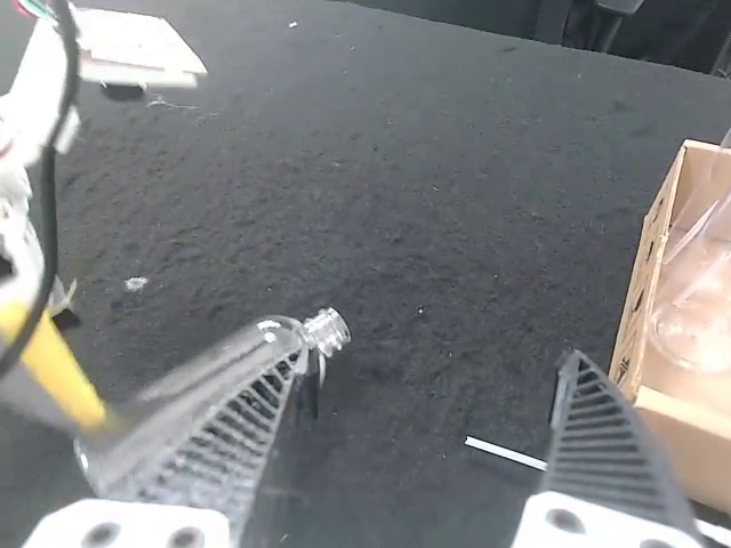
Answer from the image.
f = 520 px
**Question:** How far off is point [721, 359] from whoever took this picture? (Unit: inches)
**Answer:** 9.0

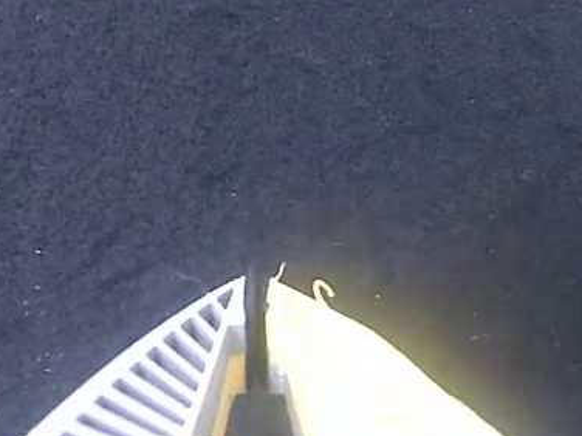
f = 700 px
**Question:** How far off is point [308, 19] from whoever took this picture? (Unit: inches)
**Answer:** 9.1

